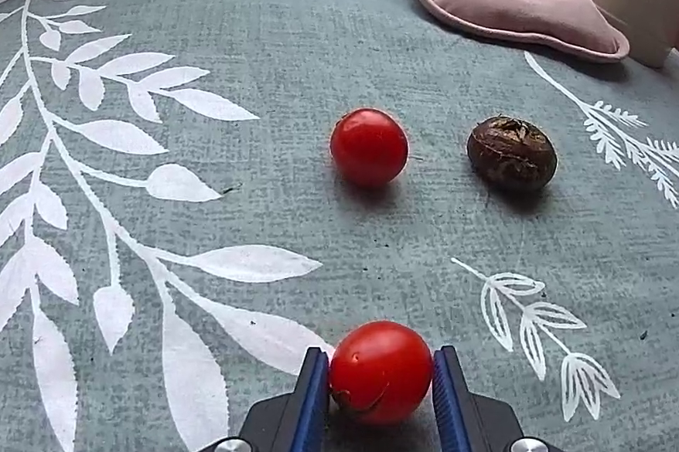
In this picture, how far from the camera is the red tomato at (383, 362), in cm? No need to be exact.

Somewhere near 11 centimeters.

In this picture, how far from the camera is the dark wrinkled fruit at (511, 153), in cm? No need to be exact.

Somewhere near 19 centimeters.

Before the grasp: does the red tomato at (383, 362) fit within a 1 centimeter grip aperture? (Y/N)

N

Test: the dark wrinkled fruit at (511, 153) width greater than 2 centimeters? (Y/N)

Y

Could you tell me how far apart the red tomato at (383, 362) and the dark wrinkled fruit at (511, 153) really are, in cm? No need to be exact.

I get 12 centimeters.

